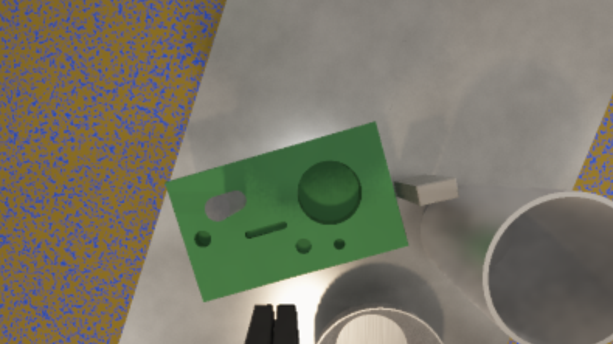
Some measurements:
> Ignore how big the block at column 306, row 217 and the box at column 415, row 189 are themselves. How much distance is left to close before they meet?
1 cm
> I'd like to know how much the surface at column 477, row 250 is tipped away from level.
90 deg
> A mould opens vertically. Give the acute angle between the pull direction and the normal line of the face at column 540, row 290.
88 deg
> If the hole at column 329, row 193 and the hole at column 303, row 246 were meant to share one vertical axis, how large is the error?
3 cm
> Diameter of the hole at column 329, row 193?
4 cm
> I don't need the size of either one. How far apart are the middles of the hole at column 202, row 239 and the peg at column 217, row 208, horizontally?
3 cm
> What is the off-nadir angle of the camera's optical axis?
2 deg
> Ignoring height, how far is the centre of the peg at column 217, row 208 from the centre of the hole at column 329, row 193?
5 cm
